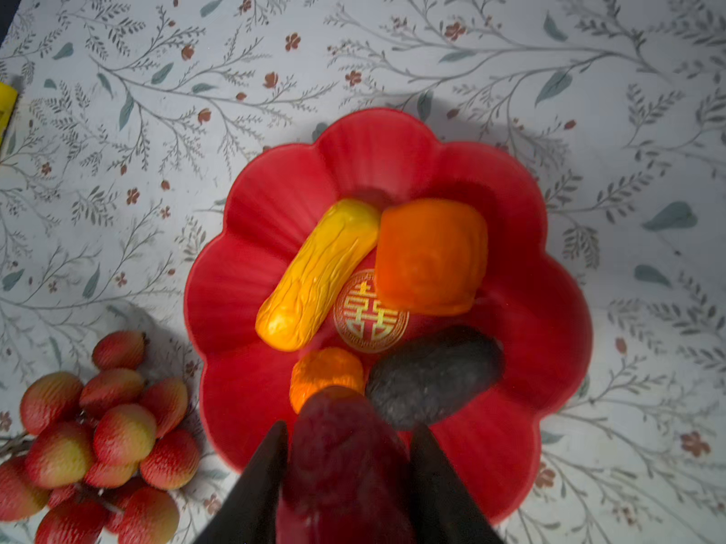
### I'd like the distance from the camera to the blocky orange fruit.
0.169 metres

